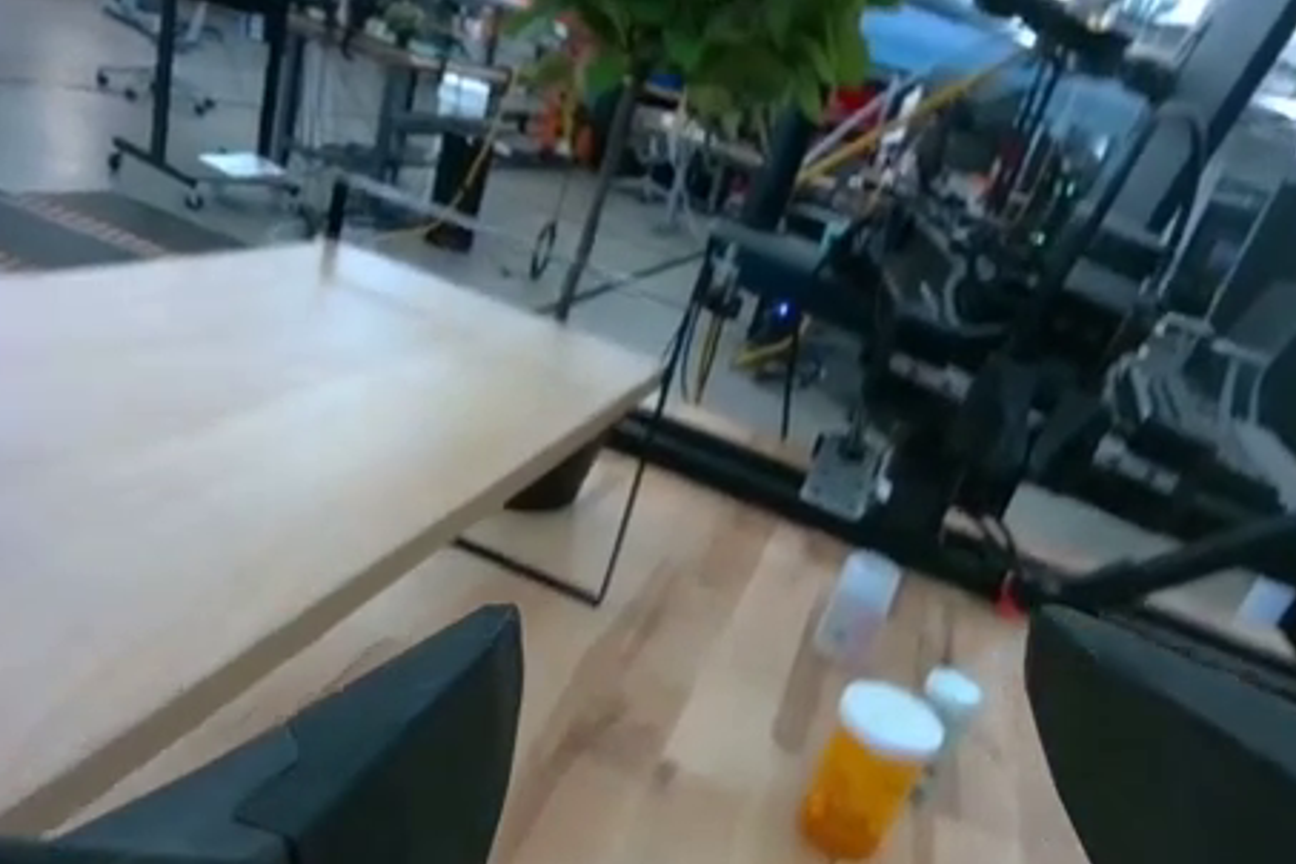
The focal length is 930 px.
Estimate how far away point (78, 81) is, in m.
4.702
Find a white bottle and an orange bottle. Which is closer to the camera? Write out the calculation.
White bottle: at (853, 616), depth ≈ 55.0 cm
Orange bottle: at (888, 736), depth ≈ 37.7 cm
Comparison: 37.7 < 55.0
Closer to the camera: orange bottle
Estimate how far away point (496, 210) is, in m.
4.549
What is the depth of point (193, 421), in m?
0.266
